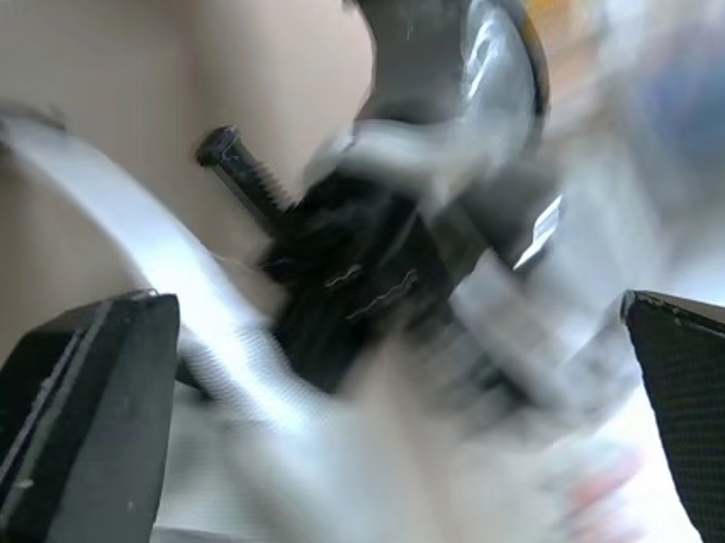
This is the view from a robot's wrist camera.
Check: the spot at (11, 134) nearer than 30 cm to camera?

Yep

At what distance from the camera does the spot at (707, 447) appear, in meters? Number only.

0.083

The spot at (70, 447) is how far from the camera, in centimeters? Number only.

6.0

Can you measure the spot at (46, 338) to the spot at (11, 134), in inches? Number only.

5.5

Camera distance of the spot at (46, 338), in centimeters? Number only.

7.1

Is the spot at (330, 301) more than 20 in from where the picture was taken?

Nope

